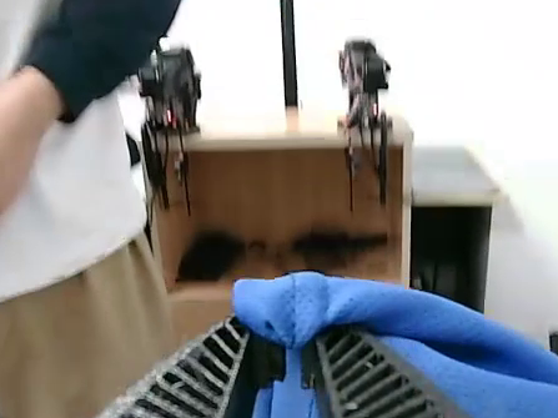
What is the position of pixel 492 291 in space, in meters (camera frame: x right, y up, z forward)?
(0.545, -0.210, 1.425)

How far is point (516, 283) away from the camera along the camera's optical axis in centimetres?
139.4

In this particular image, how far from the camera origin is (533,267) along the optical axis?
136.8cm

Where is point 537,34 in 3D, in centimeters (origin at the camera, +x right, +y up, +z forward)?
(56.4, 38.1, 122.0)

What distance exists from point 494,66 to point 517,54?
5.3 cm

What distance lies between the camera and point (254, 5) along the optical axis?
1.375 meters

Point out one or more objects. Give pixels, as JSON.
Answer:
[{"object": "wooden cabinet", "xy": [288, 196]}]

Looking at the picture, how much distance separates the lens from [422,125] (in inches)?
53.32

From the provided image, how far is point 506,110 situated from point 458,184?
0.233m

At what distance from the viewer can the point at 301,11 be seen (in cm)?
135.6

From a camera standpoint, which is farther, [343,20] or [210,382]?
[343,20]

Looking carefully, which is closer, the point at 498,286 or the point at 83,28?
the point at 83,28

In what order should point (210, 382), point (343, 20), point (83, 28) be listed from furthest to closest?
1. point (343, 20)
2. point (83, 28)
3. point (210, 382)

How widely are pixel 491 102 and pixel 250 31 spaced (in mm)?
598

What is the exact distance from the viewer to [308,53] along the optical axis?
4.528 feet

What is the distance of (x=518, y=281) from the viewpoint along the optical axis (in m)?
1.391

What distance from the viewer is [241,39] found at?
1.403m

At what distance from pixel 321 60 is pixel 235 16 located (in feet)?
0.768
